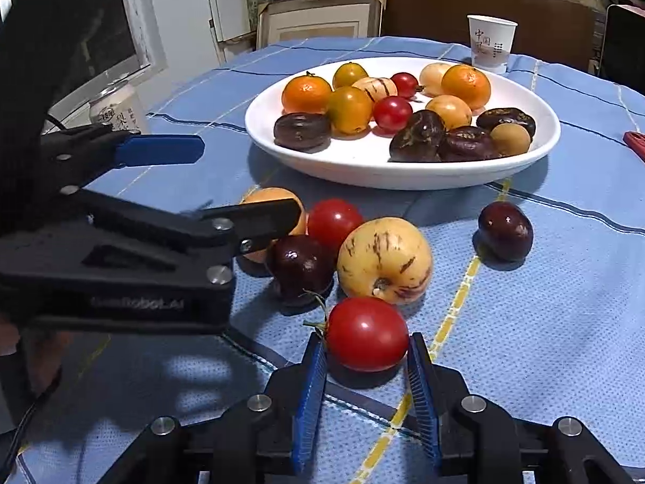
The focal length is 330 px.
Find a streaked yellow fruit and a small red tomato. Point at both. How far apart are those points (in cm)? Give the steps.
Streaked yellow fruit: pixel (384, 259), depth ≈ 12.9 cm
Small red tomato: pixel (367, 333), depth ≈ 11.0 cm
Difference in the image plane ≈ 2.6 cm
Depth difference = 12.9 - 11.0 = 1.9 cm
Distance = √(difference in the image plane² + depth difference²) = √(2.6² + 1.9²) = 3.2 cm
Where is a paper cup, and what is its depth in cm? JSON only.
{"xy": [490, 43], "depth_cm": 35.3}
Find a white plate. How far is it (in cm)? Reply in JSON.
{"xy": [535, 153], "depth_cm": 16.6}
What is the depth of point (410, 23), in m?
1.03
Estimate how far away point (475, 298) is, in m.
0.15
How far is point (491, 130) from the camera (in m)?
0.22
